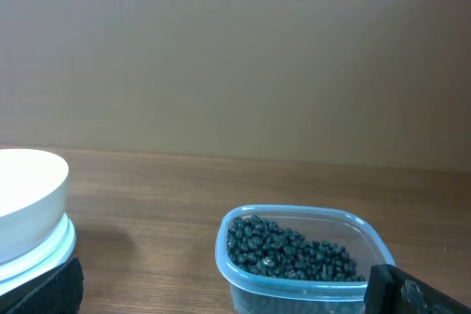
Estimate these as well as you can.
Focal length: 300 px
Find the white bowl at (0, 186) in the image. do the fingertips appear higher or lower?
lower
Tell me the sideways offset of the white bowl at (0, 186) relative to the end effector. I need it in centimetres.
left 28.4
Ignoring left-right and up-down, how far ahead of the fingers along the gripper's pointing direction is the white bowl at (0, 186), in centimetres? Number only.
25.0
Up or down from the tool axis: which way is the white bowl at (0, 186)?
down
